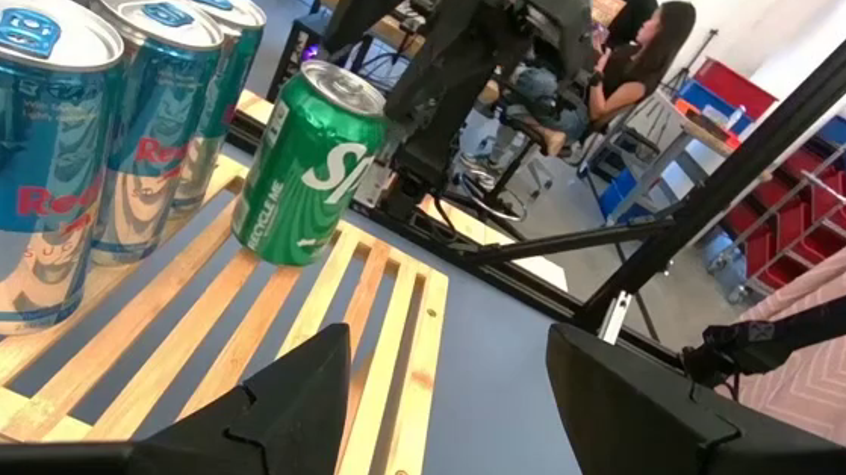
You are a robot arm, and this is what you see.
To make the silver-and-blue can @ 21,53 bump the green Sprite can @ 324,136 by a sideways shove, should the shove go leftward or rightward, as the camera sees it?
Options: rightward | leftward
rightward
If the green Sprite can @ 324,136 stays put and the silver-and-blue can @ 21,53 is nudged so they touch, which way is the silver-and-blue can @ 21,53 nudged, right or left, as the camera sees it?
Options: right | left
right
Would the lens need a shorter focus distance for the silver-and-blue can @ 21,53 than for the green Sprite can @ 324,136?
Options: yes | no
yes
